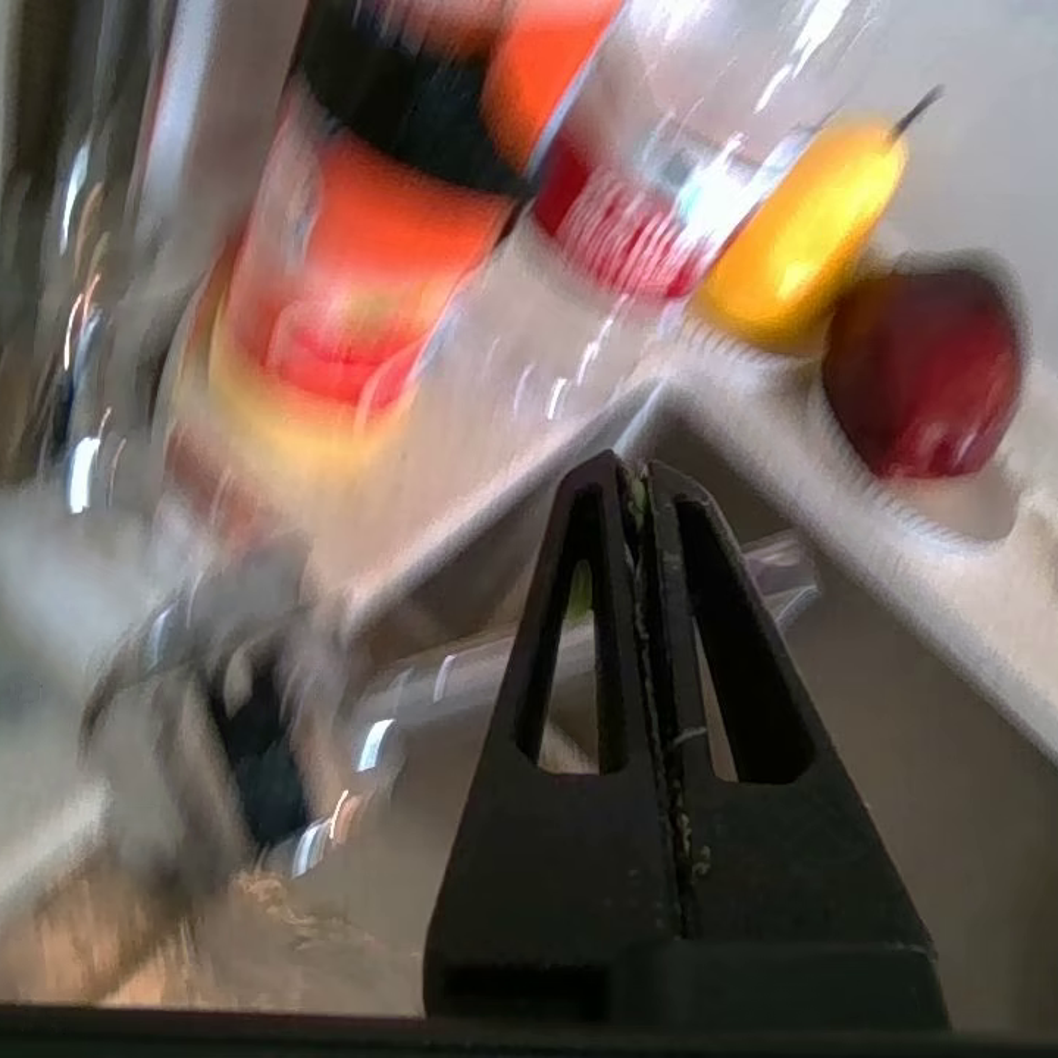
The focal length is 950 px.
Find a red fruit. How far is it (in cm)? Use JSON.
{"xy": [922, 372], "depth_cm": 34.2}
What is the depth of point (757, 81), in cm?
22.3
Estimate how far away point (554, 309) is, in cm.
26.5
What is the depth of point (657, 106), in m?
0.218
